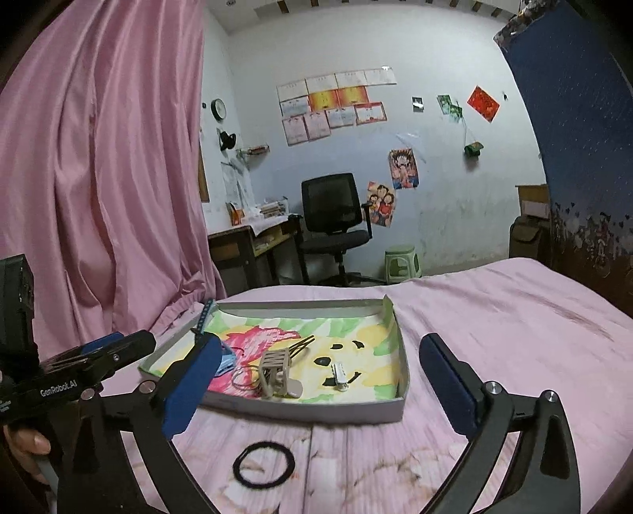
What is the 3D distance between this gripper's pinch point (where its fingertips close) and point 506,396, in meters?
0.097

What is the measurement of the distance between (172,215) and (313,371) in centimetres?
88.6

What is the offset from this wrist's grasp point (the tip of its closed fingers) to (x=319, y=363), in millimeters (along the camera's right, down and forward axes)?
(0, 89, 170)

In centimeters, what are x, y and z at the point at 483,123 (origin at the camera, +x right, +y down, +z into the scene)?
(159.9, -139.2, 163.9)

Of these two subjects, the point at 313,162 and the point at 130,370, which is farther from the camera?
the point at 313,162

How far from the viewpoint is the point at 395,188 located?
194.7 cm

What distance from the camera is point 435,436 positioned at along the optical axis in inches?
6.01

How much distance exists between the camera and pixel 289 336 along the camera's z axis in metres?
0.376

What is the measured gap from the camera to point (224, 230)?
1.012 meters

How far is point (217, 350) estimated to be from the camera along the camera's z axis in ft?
0.333

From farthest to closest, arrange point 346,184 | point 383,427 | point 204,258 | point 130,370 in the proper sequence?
point 346,184 > point 204,258 > point 130,370 > point 383,427

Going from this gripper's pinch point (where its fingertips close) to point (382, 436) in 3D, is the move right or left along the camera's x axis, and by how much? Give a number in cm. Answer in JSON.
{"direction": "right", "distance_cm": 5.6}

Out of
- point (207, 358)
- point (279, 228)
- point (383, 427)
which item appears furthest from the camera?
point (279, 228)

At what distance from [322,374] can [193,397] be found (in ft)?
0.737

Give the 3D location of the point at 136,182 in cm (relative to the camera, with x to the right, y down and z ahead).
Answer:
(-68.4, -31.6, 68.5)

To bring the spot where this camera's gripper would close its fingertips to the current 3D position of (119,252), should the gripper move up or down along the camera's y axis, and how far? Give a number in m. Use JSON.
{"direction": "up", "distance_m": 0.074}

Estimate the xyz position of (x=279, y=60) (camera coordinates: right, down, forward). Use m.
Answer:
(-0.384, -2.048, 1.745)

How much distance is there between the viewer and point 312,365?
29.7 cm

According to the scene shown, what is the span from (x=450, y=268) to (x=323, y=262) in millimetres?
1192

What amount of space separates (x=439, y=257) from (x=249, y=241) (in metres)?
1.724

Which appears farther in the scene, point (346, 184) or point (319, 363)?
point (346, 184)

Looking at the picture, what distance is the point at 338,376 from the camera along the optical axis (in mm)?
260

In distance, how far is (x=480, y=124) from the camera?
164.9cm

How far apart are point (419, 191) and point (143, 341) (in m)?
2.173

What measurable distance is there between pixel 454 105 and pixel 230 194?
217.7 cm

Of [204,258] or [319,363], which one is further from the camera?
[204,258]

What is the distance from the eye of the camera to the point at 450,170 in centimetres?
182.8
